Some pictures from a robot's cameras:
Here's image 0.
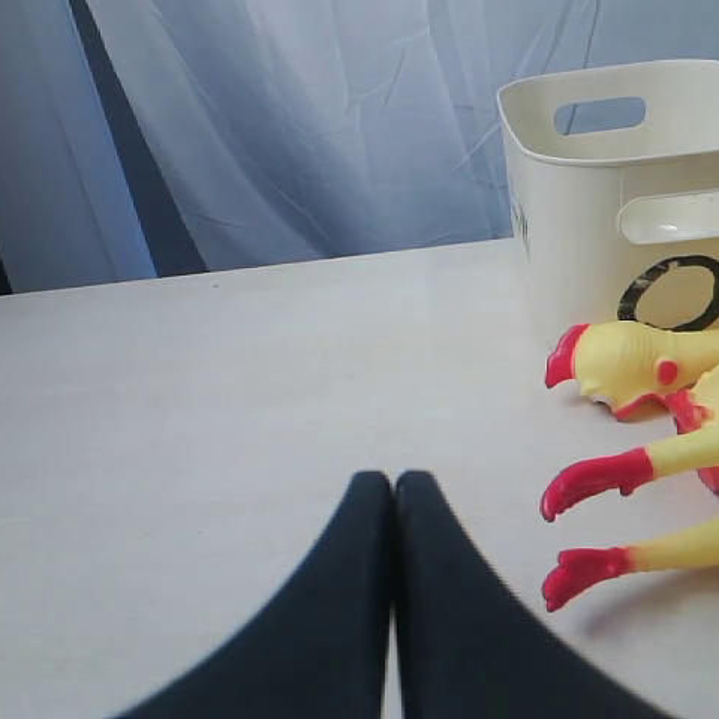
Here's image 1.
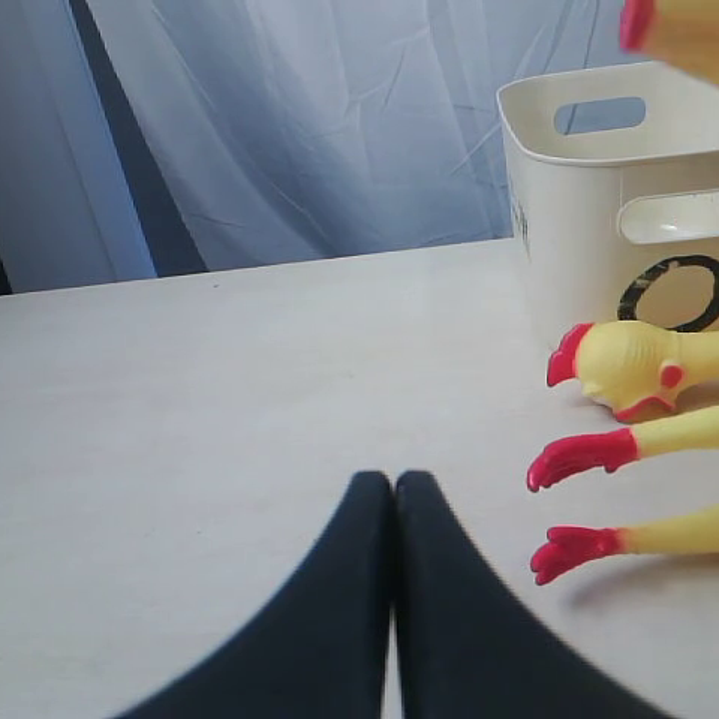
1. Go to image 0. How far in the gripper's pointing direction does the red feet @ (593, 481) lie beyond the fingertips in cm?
about 14.7 centimeters
